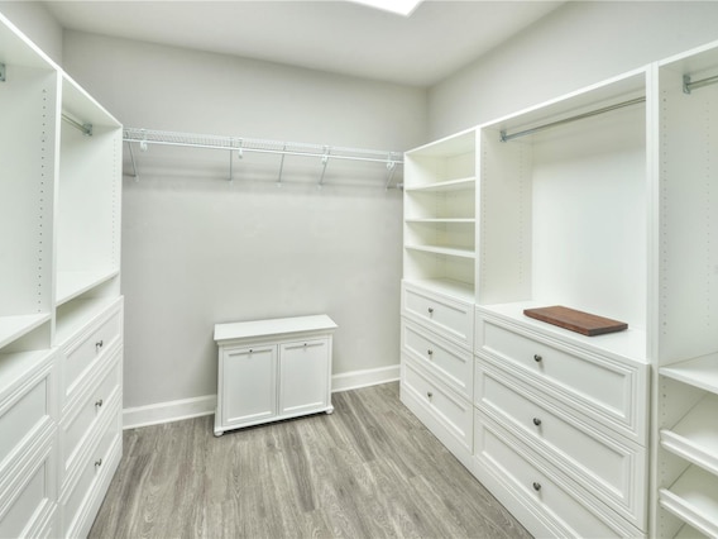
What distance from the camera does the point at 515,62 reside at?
229cm

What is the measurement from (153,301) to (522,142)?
262 cm

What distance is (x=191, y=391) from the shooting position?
2600mm

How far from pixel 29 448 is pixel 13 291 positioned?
20.4 inches

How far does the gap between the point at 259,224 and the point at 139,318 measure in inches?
41.5

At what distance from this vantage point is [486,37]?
2.32 m

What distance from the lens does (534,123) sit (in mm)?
1937

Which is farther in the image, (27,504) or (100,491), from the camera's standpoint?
(100,491)

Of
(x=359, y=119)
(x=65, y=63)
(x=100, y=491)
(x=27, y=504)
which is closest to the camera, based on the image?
(x=27, y=504)

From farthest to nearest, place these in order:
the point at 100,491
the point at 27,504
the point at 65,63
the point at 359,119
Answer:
the point at 359,119, the point at 65,63, the point at 100,491, the point at 27,504

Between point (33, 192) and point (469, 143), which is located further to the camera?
point (469, 143)

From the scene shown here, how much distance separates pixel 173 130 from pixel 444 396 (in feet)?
8.41

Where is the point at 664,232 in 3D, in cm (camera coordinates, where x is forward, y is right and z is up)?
(120, 102, 12)

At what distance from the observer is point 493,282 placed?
205 cm

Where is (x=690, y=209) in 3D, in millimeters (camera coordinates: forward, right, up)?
(1273, 1172, 212)

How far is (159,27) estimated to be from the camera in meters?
2.20

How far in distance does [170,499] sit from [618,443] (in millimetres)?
2042

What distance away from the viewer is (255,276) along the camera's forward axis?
2724mm

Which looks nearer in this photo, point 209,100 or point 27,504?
point 27,504

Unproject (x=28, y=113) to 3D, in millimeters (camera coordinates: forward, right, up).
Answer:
(1222, -1145, 540)

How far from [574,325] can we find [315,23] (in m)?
2.19

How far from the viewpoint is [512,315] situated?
182 cm

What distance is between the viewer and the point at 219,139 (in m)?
2.49
